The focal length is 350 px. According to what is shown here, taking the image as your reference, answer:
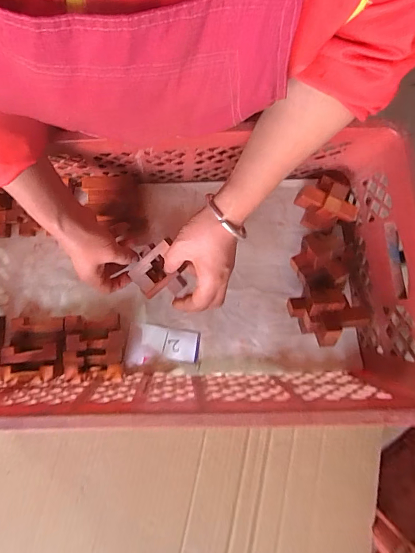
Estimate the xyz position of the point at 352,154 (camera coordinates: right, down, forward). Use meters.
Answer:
(0.204, -0.183, 0.513)

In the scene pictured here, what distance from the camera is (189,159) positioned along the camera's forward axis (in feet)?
1.549

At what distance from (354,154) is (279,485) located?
0.478 metres

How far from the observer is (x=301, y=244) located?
56.4cm

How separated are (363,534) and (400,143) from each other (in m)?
0.512

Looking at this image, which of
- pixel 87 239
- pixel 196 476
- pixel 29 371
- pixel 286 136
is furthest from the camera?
pixel 196 476

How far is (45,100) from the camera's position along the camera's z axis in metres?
0.215

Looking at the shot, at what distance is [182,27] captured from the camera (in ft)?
0.590

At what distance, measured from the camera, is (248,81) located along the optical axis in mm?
231

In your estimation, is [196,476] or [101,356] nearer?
[101,356]

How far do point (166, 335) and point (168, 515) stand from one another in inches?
9.50

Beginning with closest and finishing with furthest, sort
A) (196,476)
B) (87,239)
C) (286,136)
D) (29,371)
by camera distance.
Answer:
1. (286,136)
2. (87,239)
3. (29,371)
4. (196,476)

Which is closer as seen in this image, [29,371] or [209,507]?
[29,371]

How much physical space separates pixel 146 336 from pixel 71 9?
44.6 cm

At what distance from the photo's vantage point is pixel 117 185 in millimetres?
515

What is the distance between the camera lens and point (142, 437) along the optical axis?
0.566m

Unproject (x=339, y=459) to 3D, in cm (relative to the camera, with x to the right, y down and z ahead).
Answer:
(17.2, 23.6, 57.2)

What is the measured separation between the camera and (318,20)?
0.213 metres

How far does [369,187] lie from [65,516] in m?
0.623

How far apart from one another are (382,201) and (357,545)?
45.4 centimetres

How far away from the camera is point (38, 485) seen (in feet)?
1.797

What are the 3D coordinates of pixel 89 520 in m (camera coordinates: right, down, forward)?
(-0.172, 0.328, 0.550)

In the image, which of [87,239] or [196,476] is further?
[196,476]
